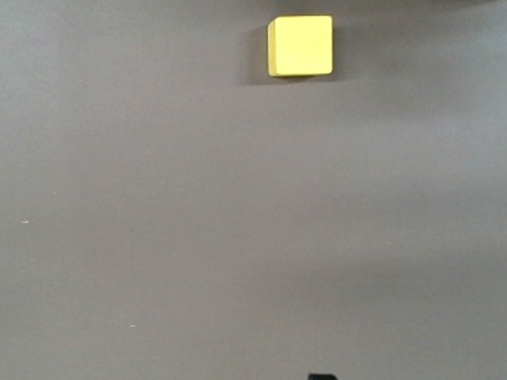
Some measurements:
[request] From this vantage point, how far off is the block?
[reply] 48.3 centimeters
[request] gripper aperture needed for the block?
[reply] 5.7 centimeters
